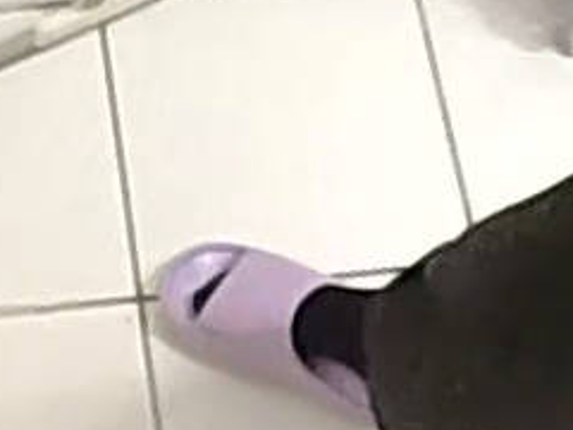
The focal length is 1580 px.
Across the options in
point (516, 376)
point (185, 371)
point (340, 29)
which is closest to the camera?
point (516, 376)

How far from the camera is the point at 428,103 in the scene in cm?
151.9

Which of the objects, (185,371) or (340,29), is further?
(340,29)

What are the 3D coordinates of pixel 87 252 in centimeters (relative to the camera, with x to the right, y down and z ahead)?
(-18.0, 3.4, 142.2)

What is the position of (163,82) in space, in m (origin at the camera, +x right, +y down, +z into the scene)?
(-0.115, -0.124, 1.474)

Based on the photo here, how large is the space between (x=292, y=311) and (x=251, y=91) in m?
0.240

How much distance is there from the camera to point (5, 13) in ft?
4.804

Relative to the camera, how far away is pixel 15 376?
138.8 centimetres

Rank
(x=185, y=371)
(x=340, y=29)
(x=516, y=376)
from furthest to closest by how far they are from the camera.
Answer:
1. (x=340, y=29)
2. (x=185, y=371)
3. (x=516, y=376)

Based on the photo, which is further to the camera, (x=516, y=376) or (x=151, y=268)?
(x=151, y=268)

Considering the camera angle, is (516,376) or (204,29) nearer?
(516,376)

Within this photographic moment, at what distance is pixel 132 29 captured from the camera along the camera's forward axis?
1.476 metres

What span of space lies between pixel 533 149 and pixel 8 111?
49.8 centimetres

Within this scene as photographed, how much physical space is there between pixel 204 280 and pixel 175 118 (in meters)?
0.173

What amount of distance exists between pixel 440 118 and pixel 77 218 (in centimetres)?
35.8

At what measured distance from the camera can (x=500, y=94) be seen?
5.037 feet

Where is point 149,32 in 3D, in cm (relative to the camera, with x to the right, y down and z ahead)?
(-12.9, -17.2, 147.9)

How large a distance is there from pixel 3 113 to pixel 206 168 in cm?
19.5

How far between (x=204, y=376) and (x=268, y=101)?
0.280m

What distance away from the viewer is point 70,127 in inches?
57.11

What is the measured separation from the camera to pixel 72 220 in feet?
4.708

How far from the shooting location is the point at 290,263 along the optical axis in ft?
4.589

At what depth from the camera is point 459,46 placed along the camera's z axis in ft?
5.063
